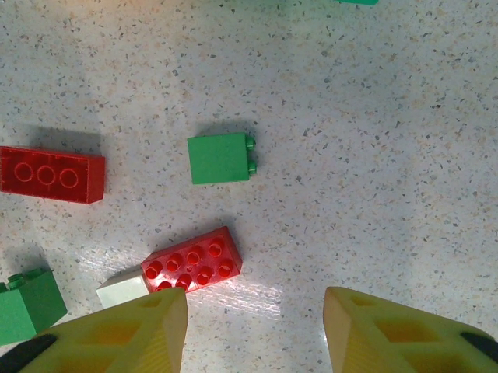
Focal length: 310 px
The off-center distance of the red lego @ [36, 172] from the gripper centerline is 5.7in to the left.
The lateral offset of the green brick @ [220, 159] from the gripper fingertips is 0.8in to the left.
